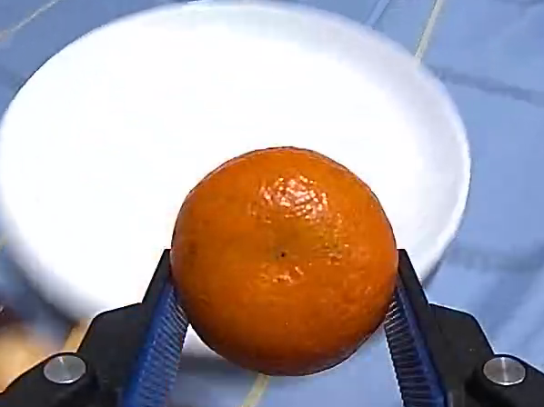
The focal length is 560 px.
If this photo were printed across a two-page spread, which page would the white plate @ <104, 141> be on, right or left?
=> Left
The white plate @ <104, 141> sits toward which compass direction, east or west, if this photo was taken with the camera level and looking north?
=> West
